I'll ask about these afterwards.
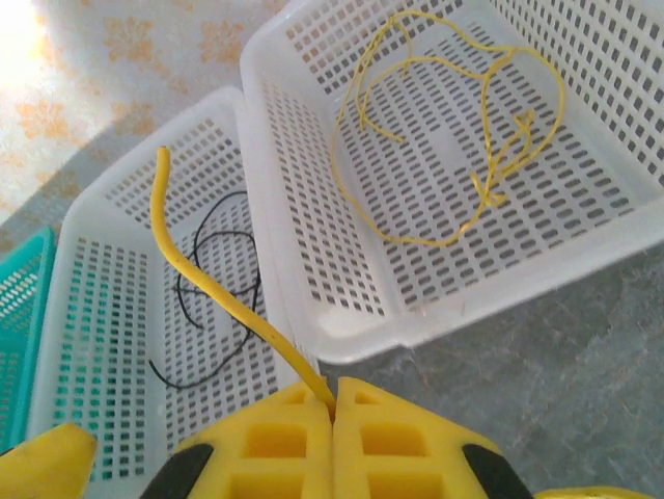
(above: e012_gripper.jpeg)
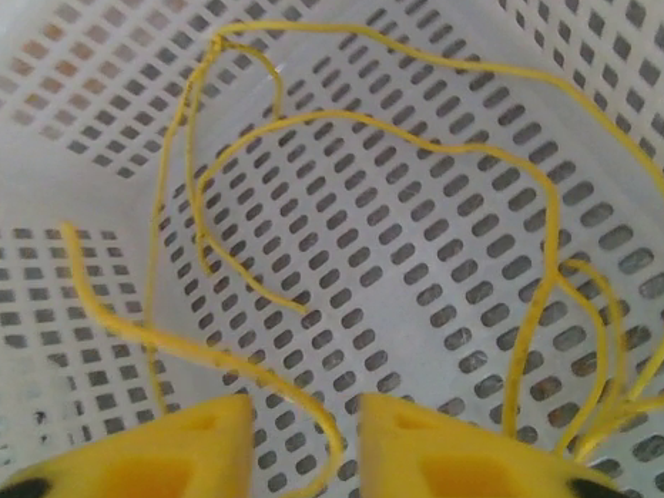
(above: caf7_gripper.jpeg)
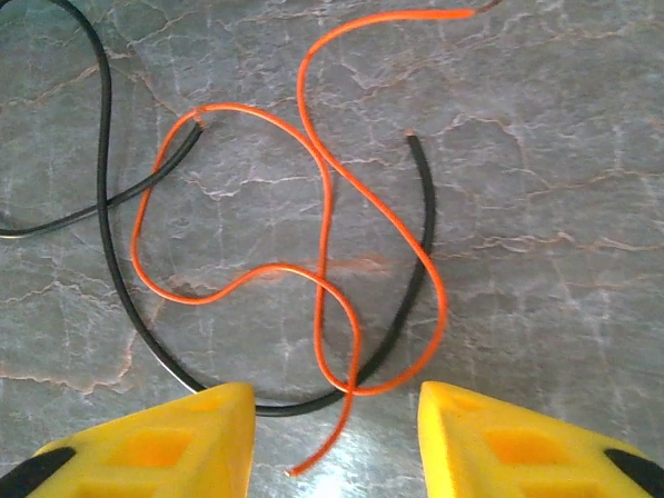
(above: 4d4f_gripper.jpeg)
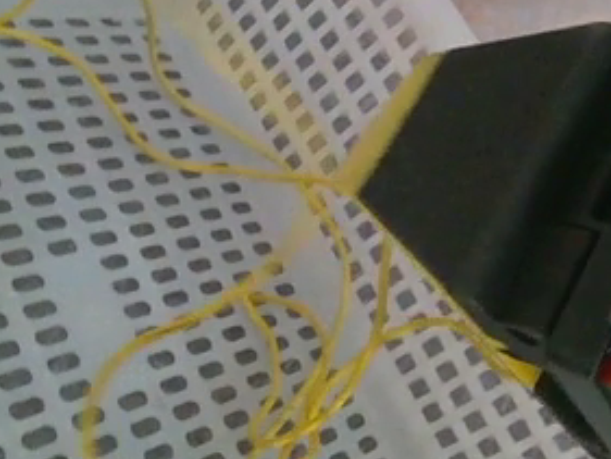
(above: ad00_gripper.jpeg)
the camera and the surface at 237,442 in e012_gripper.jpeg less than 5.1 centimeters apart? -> No.
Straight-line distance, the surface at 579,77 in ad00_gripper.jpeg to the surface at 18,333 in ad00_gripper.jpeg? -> roughly 19.3 centimeters
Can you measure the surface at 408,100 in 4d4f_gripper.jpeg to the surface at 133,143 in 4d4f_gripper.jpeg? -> ~10.1 centimeters
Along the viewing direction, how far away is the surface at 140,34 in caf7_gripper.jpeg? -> Roughly 22.2 centimeters.
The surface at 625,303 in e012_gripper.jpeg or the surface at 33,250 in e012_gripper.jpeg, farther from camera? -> That's the surface at 33,250 in e012_gripper.jpeg.
